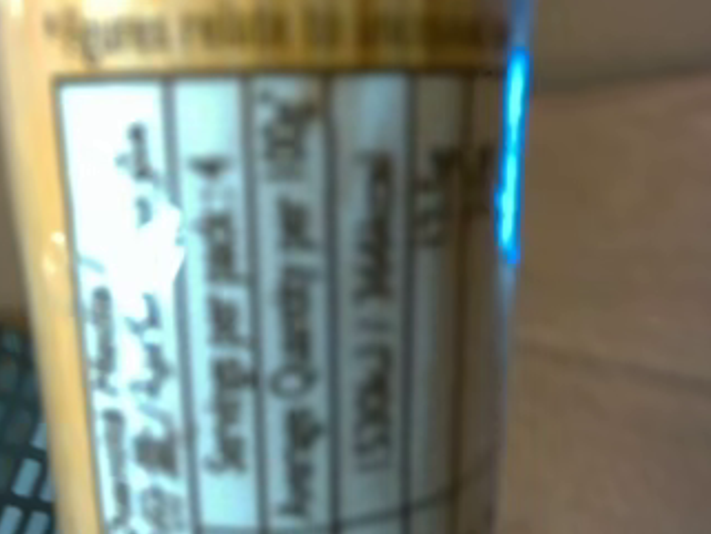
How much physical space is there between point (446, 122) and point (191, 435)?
30 millimetres

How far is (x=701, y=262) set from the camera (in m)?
0.356

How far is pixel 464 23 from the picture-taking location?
0.054 meters

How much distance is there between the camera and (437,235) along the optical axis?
0.055m

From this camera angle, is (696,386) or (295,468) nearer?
(295,468)

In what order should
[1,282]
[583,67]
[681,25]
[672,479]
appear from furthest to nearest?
1. [1,282]
2. [583,67]
3. [681,25]
4. [672,479]

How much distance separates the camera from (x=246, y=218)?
0.050 m

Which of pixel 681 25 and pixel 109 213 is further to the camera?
pixel 681 25

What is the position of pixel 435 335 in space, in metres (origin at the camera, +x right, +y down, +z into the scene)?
(0.006, 0.005, 0.056)

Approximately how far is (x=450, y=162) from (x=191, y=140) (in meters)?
0.019

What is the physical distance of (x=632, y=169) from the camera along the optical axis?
40.5 centimetres

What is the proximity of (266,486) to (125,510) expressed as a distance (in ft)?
0.039

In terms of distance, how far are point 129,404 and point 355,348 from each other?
18mm

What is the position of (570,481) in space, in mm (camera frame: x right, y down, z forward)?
(102, 103, 352)

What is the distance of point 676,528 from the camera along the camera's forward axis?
312 mm

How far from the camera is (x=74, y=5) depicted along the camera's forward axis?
0.159ft

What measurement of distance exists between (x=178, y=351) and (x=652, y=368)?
33.7 cm

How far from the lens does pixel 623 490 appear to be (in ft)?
1.096

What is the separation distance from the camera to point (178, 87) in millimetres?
48

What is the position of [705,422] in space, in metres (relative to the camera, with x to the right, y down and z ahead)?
(0.150, 0.068, 0.323)

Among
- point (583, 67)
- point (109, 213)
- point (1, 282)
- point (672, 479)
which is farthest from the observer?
point (1, 282)

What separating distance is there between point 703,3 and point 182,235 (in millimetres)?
379

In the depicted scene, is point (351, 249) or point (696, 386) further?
point (696, 386)
